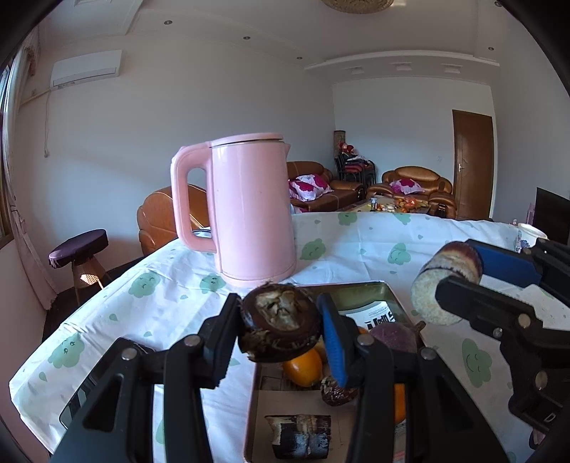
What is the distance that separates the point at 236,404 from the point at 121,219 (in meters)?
2.289

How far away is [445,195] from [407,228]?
3.332 metres

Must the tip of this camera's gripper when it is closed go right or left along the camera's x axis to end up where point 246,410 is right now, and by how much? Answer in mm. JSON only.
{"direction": "left", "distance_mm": 28}

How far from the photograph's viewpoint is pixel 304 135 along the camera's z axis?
3.522 m

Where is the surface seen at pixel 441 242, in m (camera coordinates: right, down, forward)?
(0.365, -0.002, 0.390)

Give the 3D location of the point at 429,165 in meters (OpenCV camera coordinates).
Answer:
(2.853, -1.480, 3.201)

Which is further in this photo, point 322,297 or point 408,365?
point 322,297

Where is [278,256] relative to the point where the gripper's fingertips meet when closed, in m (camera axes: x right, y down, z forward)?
(-0.001, -0.015, 0.209)

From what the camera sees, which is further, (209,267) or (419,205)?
(419,205)

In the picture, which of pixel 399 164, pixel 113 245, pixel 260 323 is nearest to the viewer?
pixel 260 323

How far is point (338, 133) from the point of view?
4.181 m

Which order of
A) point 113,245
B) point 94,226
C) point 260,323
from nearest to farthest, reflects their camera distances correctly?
point 260,323 < point 94,226 < point 113,245

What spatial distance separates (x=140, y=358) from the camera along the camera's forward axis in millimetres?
62

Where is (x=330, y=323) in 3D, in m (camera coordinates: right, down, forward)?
(0.023, 0.035, 0.090)

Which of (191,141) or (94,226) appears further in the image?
(191,141)

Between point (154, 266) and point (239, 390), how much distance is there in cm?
27.6

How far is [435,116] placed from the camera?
2.768 meters

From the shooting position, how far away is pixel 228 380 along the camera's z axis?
0.177 metres

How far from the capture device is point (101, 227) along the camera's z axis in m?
1.627

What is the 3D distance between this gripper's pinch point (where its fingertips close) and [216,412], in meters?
0.125

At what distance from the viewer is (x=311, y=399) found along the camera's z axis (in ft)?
0.507

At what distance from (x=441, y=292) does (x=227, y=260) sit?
0.982ft

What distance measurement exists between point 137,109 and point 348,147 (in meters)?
3.756

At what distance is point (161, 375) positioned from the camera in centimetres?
6.0

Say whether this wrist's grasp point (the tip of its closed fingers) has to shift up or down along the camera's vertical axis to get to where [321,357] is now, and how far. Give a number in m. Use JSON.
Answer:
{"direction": "down", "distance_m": 0.074}

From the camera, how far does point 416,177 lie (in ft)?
10.242

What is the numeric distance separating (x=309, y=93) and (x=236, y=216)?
423.5 centimetres
